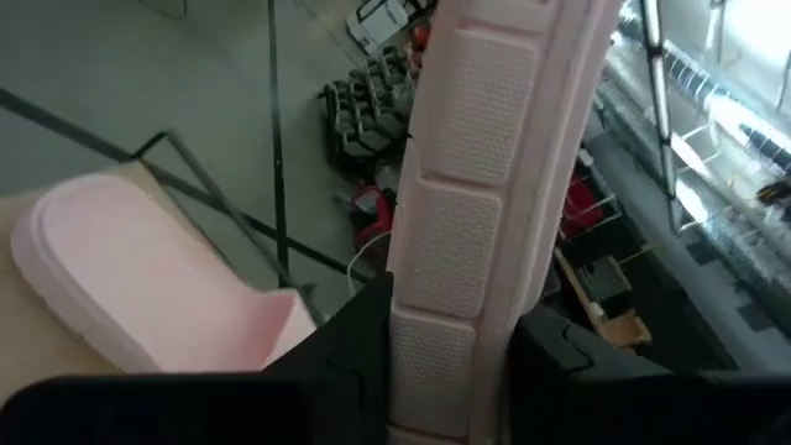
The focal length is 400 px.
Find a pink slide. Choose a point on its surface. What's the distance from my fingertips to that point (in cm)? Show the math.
Where the fingertips would meet: pixel (435, 296), depth ≈ 11.0 cm
Pink slide: pixel (132, 282), depth ≈ 20.9 cm
Ahead = object depth - fingertip depth = 20.9 - 11.0 = 9.9 cm
Right of the fingertips ≈ -15.0 cm
Down from the fingertips ≈ 1.1 cm
Distance = √(ahead² + right² + down²) = √(9.9² + (-15.0)² + 1.1²) = 18.0 cm
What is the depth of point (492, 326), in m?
0.077
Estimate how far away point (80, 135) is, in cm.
136.1
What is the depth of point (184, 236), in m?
0.252
